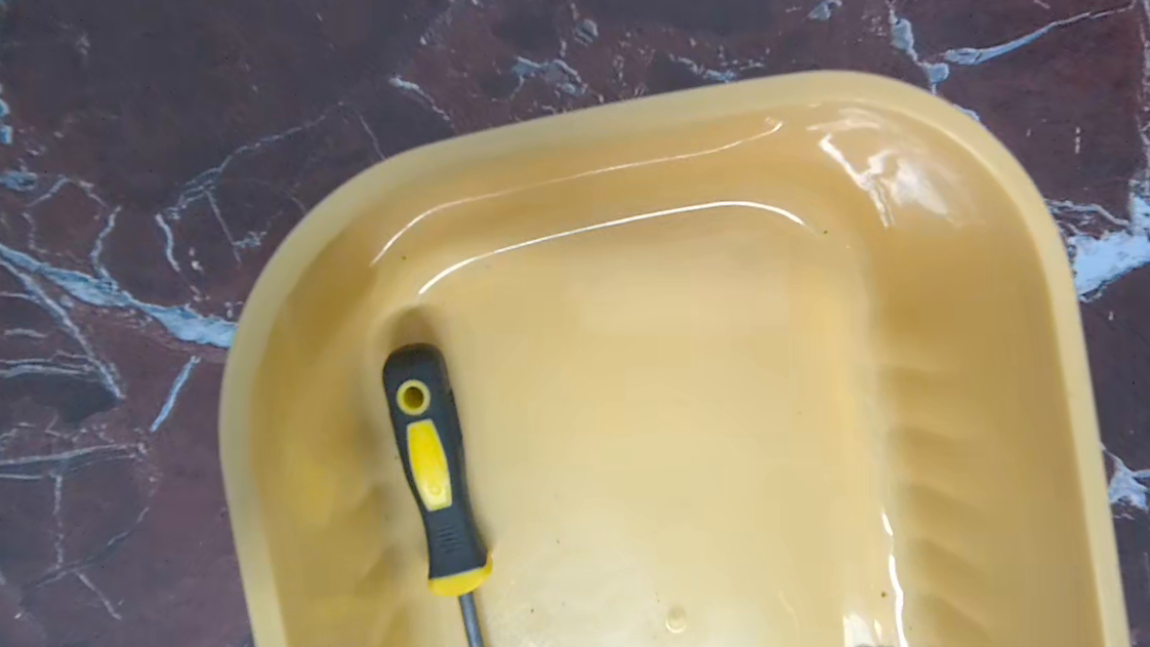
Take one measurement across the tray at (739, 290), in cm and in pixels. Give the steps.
Actual span: about 16.3 cm
Opposite edges: (246, 596), (1100, 468)
Apparent span = sqrt((1100 - 246)^2 + (596 - 468)^2) = 864 px
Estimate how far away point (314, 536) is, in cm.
14.9
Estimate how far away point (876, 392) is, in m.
0.193
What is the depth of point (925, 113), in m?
0.131
